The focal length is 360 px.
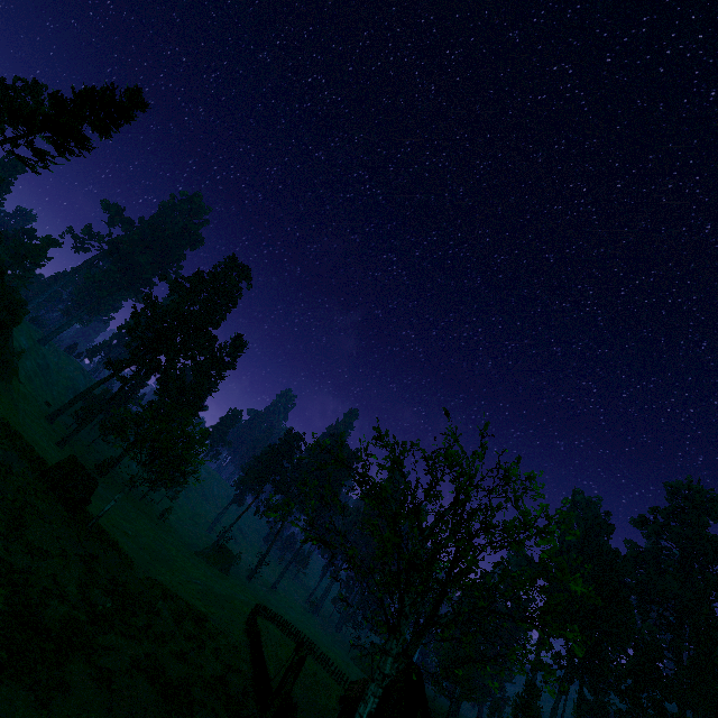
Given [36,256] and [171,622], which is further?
[36,256]

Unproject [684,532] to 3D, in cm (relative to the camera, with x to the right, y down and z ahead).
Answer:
(6525, 3470, 7188)

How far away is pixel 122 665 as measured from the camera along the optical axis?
15.4 metres

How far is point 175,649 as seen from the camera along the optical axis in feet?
66.3

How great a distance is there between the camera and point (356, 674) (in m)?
59.3

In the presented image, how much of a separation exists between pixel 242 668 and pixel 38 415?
48.7 metres

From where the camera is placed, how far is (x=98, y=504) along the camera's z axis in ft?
122

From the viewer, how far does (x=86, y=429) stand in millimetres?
76000

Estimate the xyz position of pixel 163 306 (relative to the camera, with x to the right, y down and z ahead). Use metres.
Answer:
(-33.69, -8.98, 61.78)

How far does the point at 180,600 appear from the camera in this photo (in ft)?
96.1

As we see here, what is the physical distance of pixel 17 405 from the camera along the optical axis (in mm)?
31688

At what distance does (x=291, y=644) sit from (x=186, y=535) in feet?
128

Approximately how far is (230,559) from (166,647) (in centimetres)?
5040

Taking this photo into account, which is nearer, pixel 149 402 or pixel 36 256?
pixel 149 402

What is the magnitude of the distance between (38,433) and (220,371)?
101 feet

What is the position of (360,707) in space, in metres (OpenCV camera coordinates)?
(0.06, 13.15, 13.55)

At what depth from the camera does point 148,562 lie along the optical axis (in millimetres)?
36062

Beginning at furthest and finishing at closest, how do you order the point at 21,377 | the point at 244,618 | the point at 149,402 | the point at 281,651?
the point at 21,377, the point at 149,402, the point at 281,651, the point at 244,618

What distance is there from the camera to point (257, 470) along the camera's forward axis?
255 ft

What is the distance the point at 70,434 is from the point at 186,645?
38.7 metres

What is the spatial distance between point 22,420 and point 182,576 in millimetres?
23426

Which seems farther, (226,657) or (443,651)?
(443,651)

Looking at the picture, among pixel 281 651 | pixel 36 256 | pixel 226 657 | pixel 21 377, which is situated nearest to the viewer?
pixel 226 657
